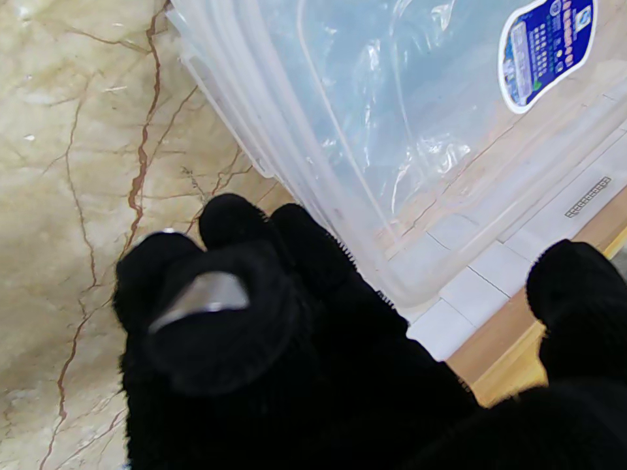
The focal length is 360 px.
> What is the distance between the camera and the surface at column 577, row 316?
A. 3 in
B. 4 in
A.
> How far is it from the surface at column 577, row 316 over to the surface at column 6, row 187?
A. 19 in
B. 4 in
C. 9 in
C.
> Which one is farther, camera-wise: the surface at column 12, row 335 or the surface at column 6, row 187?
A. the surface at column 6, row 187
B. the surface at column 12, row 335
B.
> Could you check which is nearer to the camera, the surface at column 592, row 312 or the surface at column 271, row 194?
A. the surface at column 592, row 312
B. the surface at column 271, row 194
A.
